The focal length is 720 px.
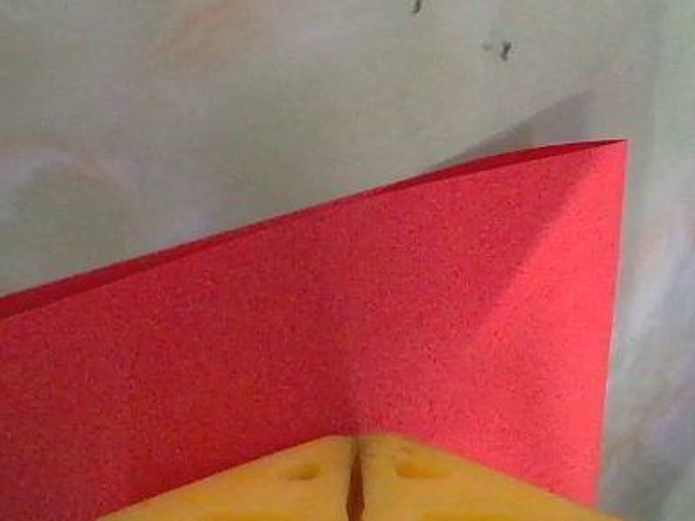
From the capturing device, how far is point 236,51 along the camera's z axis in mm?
70

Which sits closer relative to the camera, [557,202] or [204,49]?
[204,49]

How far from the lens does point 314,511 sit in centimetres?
7.2

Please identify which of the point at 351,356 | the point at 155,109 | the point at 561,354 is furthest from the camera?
the point at 561,354

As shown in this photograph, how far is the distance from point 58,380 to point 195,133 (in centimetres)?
2.7

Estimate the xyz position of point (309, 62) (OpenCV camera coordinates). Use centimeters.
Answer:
(-0.4, -2.1, 7.6)

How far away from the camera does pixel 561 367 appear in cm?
11.6

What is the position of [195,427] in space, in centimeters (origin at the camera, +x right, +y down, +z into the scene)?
(-1.7, 1.8, 7.9)

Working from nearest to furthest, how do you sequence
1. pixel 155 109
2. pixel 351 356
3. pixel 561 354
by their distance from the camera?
pixel 155 109, pixel 351 356, pixel 561 354

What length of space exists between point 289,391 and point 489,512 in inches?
1.03

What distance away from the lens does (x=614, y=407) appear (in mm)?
137

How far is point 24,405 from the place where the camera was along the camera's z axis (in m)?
0.067

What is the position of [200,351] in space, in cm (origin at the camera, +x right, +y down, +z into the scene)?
(-1.6, 1.0, 7.7)

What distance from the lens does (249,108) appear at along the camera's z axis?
73 mm

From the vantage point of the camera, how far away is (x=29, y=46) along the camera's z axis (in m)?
0.059

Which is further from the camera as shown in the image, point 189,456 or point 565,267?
point 565,267

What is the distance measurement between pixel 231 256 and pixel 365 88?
0.025 m

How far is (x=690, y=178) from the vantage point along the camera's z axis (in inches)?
5.21

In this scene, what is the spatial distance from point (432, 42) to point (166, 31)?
3.4 centimetres

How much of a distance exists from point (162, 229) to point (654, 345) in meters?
0.106

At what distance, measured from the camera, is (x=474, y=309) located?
3.94 inches

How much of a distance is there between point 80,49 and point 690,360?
138 millimetres
